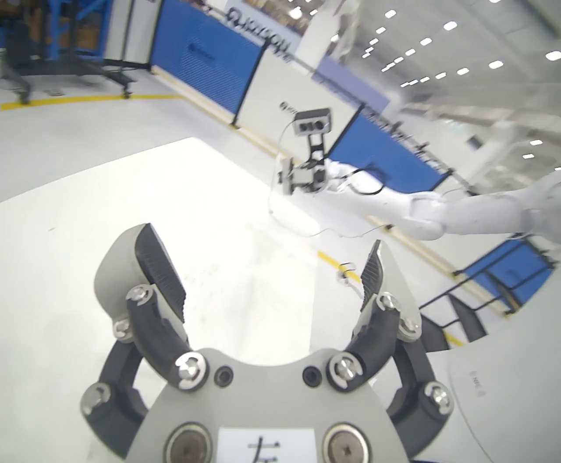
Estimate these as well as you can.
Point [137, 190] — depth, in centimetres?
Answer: 45.5 centimetres
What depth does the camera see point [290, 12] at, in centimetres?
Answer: 378.1 centimetres
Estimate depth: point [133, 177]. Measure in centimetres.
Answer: 47.0 centimetres
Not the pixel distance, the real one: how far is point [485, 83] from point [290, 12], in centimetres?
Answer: 411.0 centimetres
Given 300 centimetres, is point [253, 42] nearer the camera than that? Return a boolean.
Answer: true
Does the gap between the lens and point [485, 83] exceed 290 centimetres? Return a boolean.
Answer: true
